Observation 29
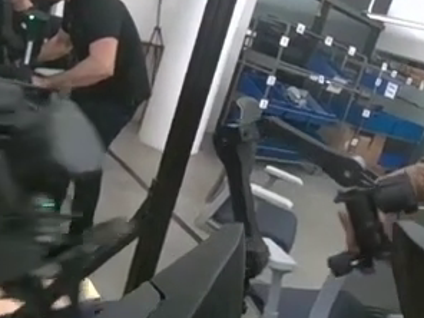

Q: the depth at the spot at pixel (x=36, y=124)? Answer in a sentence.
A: In this image, the depth of the spot at pixel (x=36, y=124) is roughly 0.51 metres.
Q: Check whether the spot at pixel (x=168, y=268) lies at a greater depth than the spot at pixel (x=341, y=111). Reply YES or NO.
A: NO
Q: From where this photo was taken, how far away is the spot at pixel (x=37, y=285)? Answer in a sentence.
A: The estimated depth of the spot at pixel (x=37, y=285) from the camera is 0.50 metres.
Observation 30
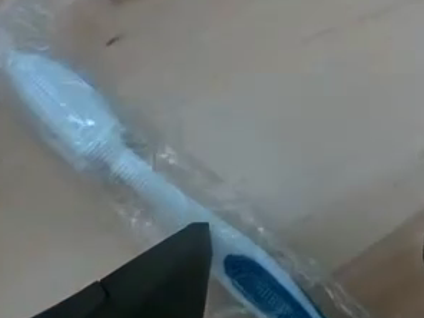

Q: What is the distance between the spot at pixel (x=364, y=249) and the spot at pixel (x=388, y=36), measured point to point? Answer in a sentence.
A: The spot at pixel (x=364, y=249) and the spot at pixel (x=388, y=36) sit about 0.06 metres from each other.
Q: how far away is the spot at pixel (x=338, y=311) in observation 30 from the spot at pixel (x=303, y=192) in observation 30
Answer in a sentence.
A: From the spot at pixel (x=303, y=192) in observation 30 to the spot at pixel (x=338, y=311) in observation 30 it is 0.03 metres.
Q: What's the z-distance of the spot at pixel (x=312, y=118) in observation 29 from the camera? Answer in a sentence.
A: The camera depth at the spot at pixel (x=312, y=118) in observation 29 is 5.43 metres.
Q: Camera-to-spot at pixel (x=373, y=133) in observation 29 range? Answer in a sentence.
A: Looking through the camera, the spot at pixel (x=373, y=133) in observation 29 is about 5.39 metres away.
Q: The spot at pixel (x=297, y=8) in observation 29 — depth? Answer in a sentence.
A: Measured from the camera, the spot at pixel (x=297, y=8) in observation 29 is 5.19 metres away.
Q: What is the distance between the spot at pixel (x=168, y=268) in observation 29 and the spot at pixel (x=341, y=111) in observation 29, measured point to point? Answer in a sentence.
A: The actual distance between the spot at pixel (x=168, y=268) in observation 29 and the spot at pixel (x=341, y=111) in observation 29 is close to 5.58 metres.
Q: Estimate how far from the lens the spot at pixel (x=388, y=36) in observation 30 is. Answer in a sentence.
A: From the lens, the spot at pixel (x=388, y=36) in observation 30 is about 0.13 metres away.
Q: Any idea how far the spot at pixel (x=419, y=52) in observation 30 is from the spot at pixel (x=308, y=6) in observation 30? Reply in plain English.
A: Straight-line distance, the spot at pixel (x=419, y=52) in observation 30 to the spot at pixel (x=308, y=6) in observation 30: 0.03 metres.
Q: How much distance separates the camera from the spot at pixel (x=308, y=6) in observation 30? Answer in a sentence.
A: Looking through the camera, the spot at pixel (x=308, y=6) in observation 30 is about 0.13 metres away.
